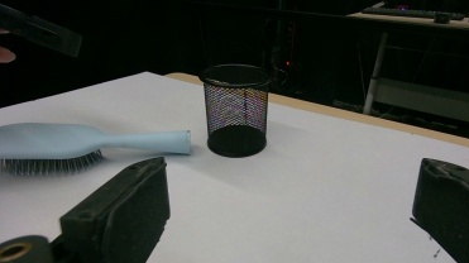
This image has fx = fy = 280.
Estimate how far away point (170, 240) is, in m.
0.239
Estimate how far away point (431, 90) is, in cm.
153.2
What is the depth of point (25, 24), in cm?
25.5
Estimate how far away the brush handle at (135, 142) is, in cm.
31.6
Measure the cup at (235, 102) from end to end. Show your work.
Real size ≈ 12.4 cm
Edges: (235, 65), (235, 156)
Apparent size = 156 − 65 = 91 px
